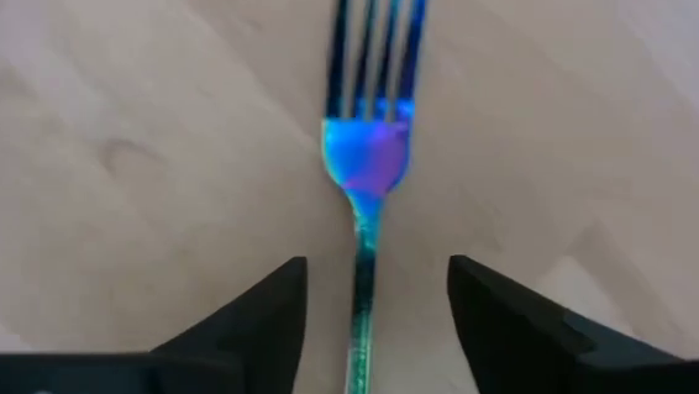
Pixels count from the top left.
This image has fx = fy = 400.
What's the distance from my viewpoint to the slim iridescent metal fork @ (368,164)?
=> 10.4 centimeters
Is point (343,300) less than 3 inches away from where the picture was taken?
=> nope
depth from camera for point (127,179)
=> 9.9 centimeters
